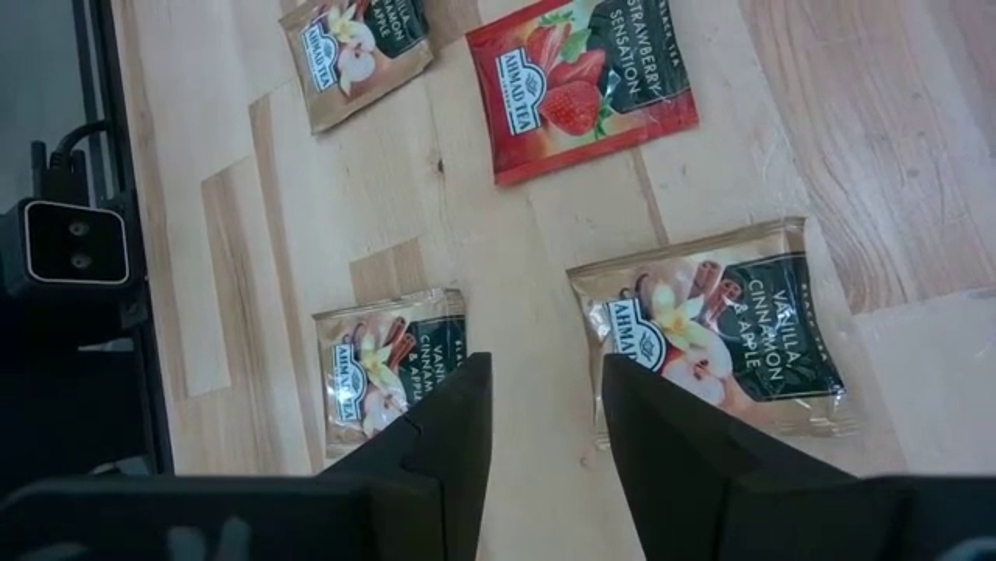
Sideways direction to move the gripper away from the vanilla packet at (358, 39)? right
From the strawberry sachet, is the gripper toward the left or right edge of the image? left
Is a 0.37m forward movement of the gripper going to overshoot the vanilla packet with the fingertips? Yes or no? yes
